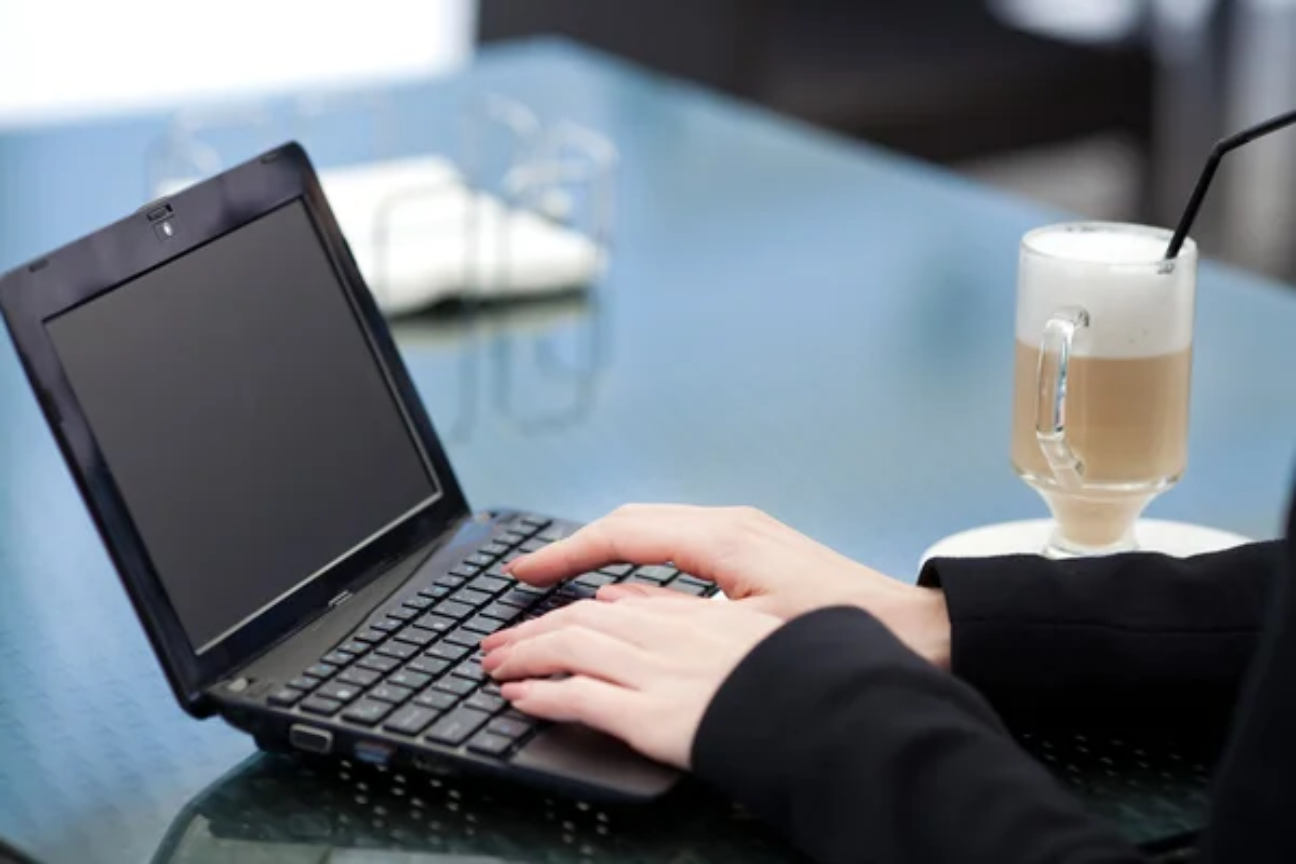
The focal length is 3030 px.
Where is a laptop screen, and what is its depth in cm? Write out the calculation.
Position in the image: (243, 422)
Opposite edges: (195, 249), (290, 590)
Span in pixels = √((290 − 195)² + (590 − 249)²) = 354 px
Physical span ≈ 15.1 cm
Depth = focal length × physical span ÷ span in pixels = 3030 × 15.1 ÷ 354 = 129.2 cm
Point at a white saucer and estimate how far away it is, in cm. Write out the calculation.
Position in the image: (1044, 528)
Opposite edges: (923, 554), (1243, 536)
Span in pixels = √((1243 − 923)² + (554 − 536)²) = 321 px
Physical span ≈ 14.7 cm
Depth = focal length × physical span ÷ span in pixels = 3030 × 14.7 ÷ 321 = 138.8 cm
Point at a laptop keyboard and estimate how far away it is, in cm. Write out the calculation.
Position in the image: (446, 651)
Opposite edges: (281, 707), (675, 569)
Span in pixels = √((675 − 281)² + (707 − 569)²) = 417 px
Physical span ≈ 16.8 cm
Depth = focal length × physical span ÷ span in pixels = 3030 × 16.8 ÷ 417 = 122.1 cm
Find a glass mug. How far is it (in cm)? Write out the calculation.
Position in the image: (1100, 374)
Opposite edges: (1091, 551), (1109, 223)
Span in pixels = √((1109 − 1091)² + (551 − 223)²) = 328 px
Physical span ≈ 14.7 cm
Depth = focal length × physical span ÷ span in pixels = 3030 × 14.7 ÷ 328 = 135.8 cm
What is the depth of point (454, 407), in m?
1.639
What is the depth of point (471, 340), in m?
1.747
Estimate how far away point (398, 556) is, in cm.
132.4
